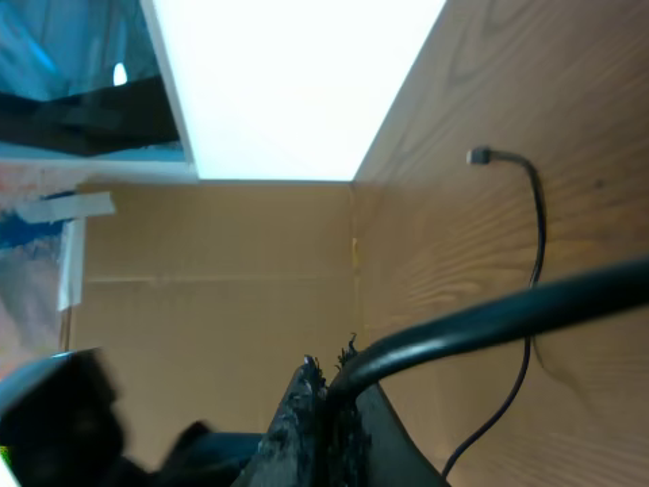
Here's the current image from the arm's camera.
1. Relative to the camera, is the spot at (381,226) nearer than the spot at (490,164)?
No
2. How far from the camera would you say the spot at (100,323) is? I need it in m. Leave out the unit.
0.858
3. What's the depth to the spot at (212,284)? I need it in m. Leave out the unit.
0.909
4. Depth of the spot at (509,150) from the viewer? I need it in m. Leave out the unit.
0.404
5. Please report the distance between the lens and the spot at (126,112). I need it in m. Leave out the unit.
0.840
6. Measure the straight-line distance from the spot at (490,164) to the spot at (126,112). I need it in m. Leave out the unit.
0.702
